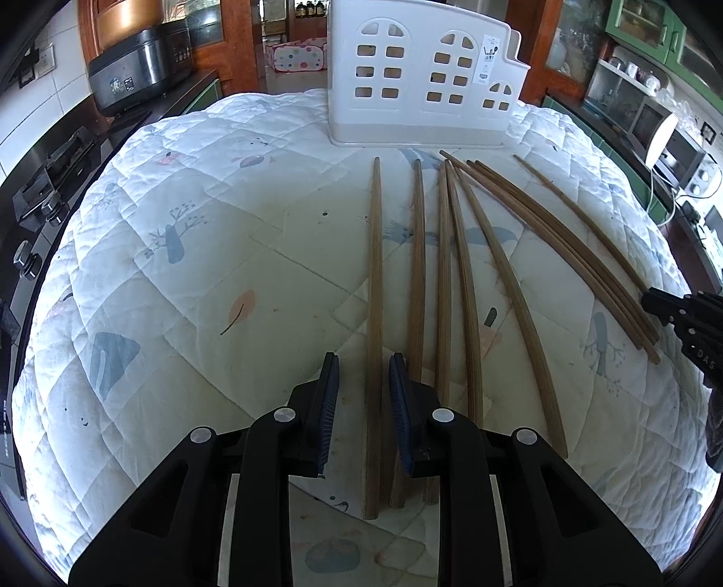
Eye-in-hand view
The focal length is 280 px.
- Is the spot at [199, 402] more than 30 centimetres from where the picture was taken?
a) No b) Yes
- a
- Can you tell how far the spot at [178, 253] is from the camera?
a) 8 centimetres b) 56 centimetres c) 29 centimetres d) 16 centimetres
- d
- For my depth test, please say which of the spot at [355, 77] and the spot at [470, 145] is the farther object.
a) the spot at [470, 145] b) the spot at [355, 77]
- a
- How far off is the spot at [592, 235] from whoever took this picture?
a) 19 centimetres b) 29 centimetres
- a
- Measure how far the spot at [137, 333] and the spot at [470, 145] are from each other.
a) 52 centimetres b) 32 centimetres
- b
